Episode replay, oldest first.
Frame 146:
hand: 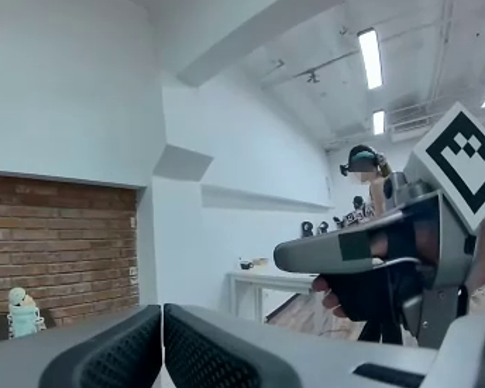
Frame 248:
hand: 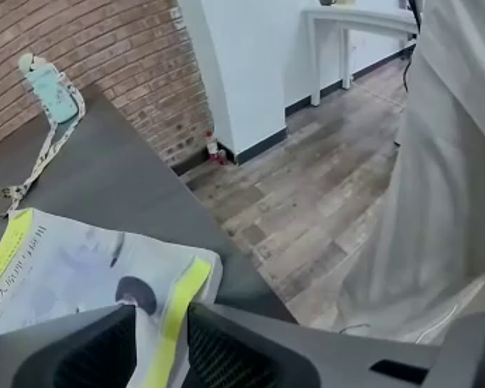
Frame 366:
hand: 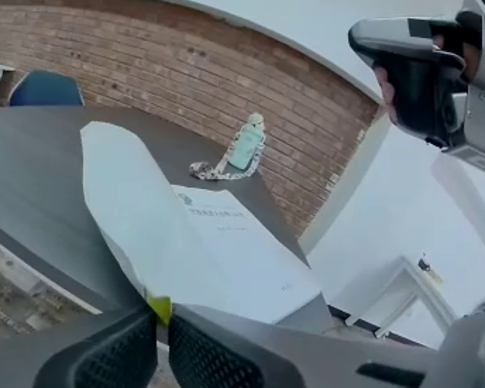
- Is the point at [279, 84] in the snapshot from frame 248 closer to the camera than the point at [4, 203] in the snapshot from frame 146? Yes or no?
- No.
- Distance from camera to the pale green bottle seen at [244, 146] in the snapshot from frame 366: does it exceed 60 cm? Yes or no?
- Yes.
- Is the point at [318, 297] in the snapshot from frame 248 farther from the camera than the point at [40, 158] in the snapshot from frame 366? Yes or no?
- Yes.
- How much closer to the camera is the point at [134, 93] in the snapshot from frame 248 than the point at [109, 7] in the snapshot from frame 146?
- 25.7 cm.
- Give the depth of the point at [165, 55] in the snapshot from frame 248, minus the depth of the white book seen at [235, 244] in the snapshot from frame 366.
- 71.8 cm.
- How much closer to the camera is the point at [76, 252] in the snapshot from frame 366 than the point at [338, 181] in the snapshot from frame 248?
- 121.2 cm.
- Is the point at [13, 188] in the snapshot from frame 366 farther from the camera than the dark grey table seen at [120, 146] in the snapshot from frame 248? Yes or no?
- No.
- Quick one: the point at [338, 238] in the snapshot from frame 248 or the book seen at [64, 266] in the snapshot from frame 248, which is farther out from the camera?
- The point at [338, 238] in the snapshot from frame 248.
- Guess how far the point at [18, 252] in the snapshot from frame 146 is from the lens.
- 67.7 cm.
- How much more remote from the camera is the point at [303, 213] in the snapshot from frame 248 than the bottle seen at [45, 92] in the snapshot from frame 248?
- 81.6 cm.
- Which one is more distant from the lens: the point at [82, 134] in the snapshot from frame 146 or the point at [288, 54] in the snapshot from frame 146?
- The point at [288, 54] in the snapshot from frame 146.
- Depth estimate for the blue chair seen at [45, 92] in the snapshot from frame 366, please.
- 86.1 cm.
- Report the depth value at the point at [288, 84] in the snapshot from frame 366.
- 134.8 cm.
